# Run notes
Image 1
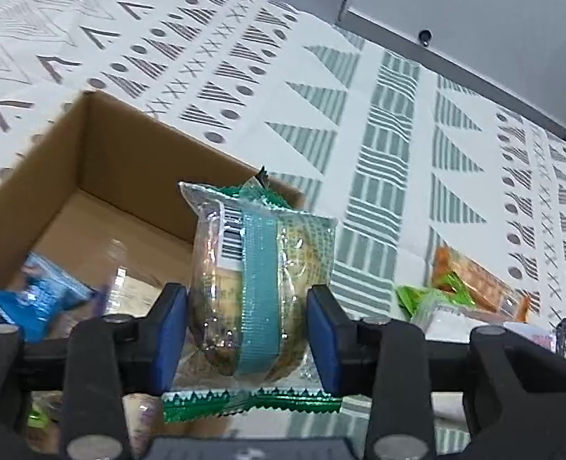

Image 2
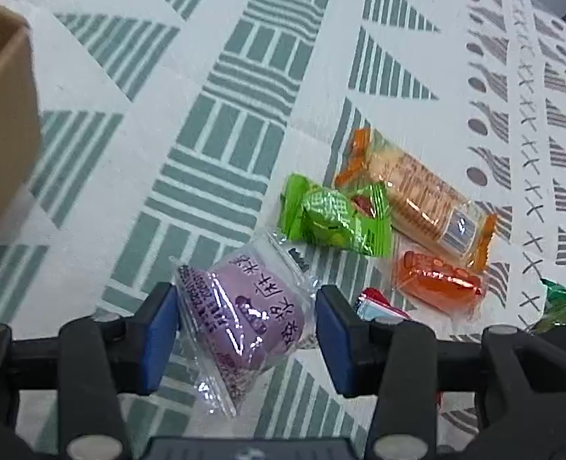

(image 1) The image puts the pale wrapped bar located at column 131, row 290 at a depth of 0.294 m.
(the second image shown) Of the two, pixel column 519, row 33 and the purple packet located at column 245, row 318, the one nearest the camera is the purple packet located at column 245, row 318.
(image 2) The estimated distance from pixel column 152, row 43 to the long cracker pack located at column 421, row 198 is 0.181 m.
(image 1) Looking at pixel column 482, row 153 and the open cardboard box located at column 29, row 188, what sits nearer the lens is the open cardboard box located at column 29, row 188.
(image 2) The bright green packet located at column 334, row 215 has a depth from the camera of 0.251 m.
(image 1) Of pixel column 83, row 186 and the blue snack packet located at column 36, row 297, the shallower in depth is the blue snack packet located at column 36, row 297.
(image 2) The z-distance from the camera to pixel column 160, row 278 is 0.232 m.
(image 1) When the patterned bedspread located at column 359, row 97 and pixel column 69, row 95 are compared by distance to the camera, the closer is pixel column 69, row 95.
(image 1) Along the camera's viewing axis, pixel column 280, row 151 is 0.486 m out.
